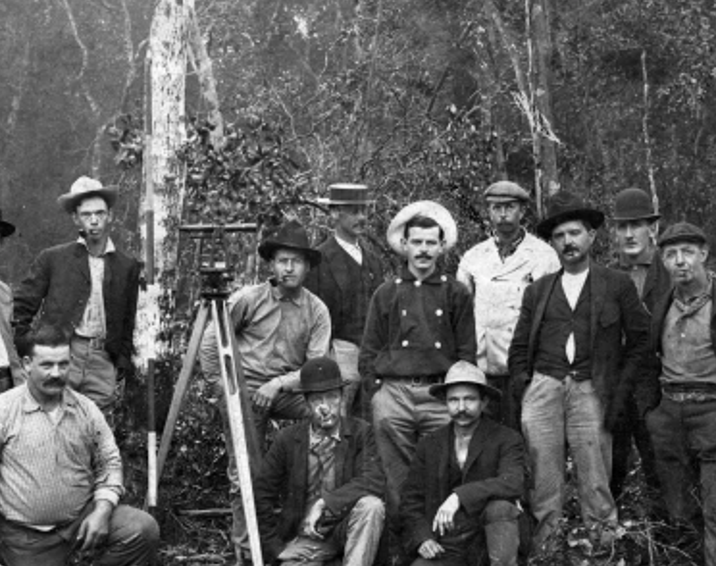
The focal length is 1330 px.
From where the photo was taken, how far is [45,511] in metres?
6.60

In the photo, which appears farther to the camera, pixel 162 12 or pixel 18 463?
pixel 162 12

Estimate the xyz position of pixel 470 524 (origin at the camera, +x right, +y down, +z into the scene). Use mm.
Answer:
(570, 1223, 6681)

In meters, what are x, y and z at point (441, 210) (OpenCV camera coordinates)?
(0.48, -0.41, 7.63)

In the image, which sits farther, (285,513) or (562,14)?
(562,14)

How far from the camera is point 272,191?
32.9 ft

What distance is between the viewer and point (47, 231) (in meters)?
30.1

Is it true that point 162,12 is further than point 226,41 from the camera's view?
No

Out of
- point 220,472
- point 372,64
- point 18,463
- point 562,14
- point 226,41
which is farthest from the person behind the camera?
point 226,41

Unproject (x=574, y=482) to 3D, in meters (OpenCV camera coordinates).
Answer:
(1.33, 1.22, 8.09)

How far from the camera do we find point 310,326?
25.2 feet

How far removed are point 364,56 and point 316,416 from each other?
9.22 metres

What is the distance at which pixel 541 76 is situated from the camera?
11.6 meters

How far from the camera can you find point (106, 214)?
25.2 feet

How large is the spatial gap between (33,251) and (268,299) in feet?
73.7

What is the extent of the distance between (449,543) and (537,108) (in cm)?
560

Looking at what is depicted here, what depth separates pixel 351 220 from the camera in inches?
329

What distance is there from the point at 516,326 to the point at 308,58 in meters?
20.2

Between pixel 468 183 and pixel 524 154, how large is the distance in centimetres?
486

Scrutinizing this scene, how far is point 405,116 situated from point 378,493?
6987 mm

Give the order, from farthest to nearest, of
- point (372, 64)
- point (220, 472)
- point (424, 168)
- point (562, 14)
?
point (562, 14)
point (372, 64)
point (424, 168)
point (220, 472)

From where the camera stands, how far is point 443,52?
2066cm

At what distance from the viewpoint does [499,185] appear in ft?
24.6
